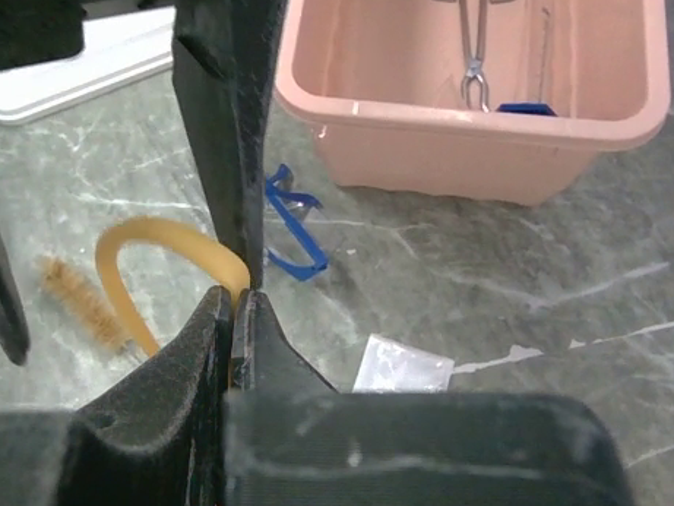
[request] i need the depth for point <268, 50>
(A) 5.3 inches (B) 12.4 inches (C) 3.5 inches (D) 8.1 inches
[reply] (A) 5.3 inches
[request] Give me the range from the camera to point <446, 332>.
(A) 18.0 inches (B) 96.7 inches (C) 31.5 inches (D) 55.2 inches
[reply] (A) 18.0 inches
[request] In this picture, how far from the camera is point <50, 250>?
(A) 9.8 inches (B) 19.0 inches
[reply] (B) 19.0 inches
[request] How far off is point <367, 329> from whoever took this picture?
(A) 18.0 inches (B) 11.6 inches
[reply] (A) 18.0 inches
[request] Check which of point <655, 315> and point <548, 478> is farther from the camera.
(A) point <548, 478> (B) point <655, 315>
[reply] (B) point <655, 315>
